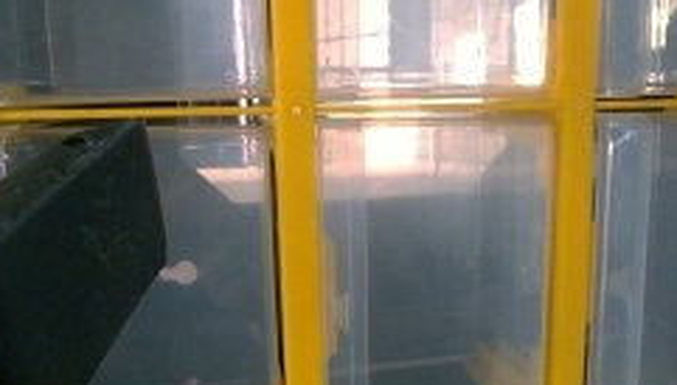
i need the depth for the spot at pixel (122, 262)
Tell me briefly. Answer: In this image, the depth of the spot at pixel (122, 262) is roughly 0.087 m.
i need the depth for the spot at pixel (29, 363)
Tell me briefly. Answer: In this image, the depth of the spot at pixel (29, 363) is roughly 0.070 m.
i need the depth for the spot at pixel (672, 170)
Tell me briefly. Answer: In this image, the depth of the spot at pixel (672, 170) is roughly 0.211 m.
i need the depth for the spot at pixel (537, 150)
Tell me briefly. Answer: In this image, the depth of the spot at pixel (537, 150) is roughly 0.203 m.
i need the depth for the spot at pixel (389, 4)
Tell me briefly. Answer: In this image, the depth of the spot at pixel (389, 4) is roughly 0.189 m.
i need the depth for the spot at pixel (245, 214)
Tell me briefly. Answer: In this image, the depth of the spot at pixel (245, 214) is roughly 0.191 m.
